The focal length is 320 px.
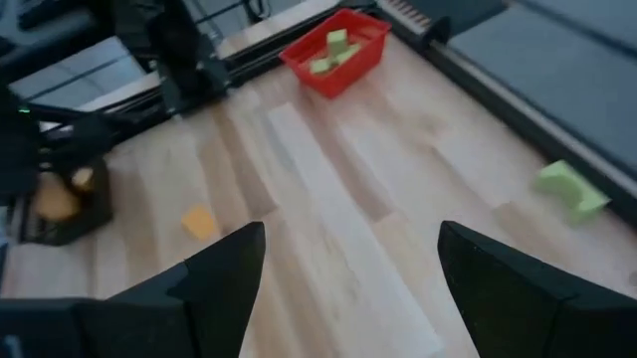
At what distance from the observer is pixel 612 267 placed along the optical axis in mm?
313

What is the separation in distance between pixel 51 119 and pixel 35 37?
1.476 ft

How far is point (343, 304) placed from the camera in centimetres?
34.7

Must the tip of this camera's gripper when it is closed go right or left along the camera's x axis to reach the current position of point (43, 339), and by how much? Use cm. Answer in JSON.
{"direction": "left", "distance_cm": 4.2}

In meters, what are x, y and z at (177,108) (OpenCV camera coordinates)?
(-0.257, -0.128, 0.569)

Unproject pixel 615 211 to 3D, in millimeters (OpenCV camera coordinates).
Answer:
(307, 31, 337)

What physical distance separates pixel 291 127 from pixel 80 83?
8.214ft

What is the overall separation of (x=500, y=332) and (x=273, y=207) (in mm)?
377

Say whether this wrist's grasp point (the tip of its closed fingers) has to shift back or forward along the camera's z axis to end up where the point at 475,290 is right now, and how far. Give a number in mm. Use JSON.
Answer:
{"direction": "back", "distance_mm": 24}

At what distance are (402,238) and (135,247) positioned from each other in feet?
1.187

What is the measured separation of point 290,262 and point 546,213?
0.970ft

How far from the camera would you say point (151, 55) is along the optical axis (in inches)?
19.52

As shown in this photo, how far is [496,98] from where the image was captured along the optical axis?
0.440m

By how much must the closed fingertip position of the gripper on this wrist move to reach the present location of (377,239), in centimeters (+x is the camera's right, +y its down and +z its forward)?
(5.3, 4.9, 27.1)

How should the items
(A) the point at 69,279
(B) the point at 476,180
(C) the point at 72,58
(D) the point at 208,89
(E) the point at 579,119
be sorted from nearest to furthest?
(B) the point at 476,180, (A) the point at 69,279, (D) the point at 208,89, (C) the point at 72,58, (E) the point at 579,119

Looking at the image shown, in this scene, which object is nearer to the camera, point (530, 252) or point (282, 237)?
point (530, 252)

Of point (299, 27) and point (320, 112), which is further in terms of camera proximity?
point (299, 27)

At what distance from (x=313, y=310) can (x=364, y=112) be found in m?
0.296

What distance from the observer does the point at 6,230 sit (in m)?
0.517

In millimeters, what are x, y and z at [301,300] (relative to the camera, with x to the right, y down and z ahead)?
(-25, 133, 360)

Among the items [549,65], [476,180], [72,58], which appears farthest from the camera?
[549,65]

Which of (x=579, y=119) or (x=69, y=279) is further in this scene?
(x=579, y=119)

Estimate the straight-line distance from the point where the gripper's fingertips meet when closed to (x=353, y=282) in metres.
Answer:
0.267

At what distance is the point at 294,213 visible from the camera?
0.425 meters

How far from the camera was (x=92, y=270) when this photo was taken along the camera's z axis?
442 mm

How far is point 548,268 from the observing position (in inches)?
2.85

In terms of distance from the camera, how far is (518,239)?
34.7 centimetres
